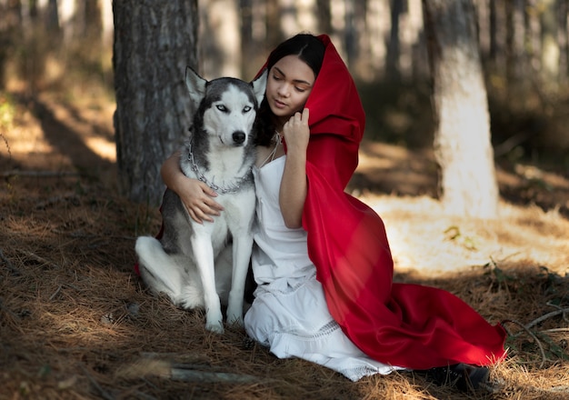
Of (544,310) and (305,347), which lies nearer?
(305,347)

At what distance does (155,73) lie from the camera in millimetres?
5285

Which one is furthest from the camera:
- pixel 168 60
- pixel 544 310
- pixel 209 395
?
pixel 168 60

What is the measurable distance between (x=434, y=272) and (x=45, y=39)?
1150cm

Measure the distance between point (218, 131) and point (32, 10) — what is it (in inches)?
1528

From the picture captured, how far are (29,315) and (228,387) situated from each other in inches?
46.7

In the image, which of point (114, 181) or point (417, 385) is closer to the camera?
point (417, 385)

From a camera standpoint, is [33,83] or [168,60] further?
[33,83]

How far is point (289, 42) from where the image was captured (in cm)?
373

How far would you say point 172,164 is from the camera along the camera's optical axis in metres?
3.95

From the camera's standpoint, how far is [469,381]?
3301 mm

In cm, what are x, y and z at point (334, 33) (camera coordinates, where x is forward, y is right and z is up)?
(2605, 215, 726)

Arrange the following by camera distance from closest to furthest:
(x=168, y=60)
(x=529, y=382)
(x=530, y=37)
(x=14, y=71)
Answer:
(x=529, y=382)
(x=168, y=60)
(x=14, y=71)
(x=530, y=37)

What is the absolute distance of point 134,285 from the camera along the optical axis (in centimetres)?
414

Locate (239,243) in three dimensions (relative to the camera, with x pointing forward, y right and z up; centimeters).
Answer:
(376, -28, -27)

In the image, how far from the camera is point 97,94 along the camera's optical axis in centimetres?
1380

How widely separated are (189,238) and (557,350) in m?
2.48

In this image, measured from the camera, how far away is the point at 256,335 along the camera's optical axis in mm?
3682

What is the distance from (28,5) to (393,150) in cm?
2701

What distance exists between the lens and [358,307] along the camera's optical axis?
345 centimetres

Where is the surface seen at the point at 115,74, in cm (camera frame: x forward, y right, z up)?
(547, -154, 115)

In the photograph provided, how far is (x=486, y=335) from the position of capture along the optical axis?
3.68 m

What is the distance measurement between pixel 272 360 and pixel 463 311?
1.22 meters
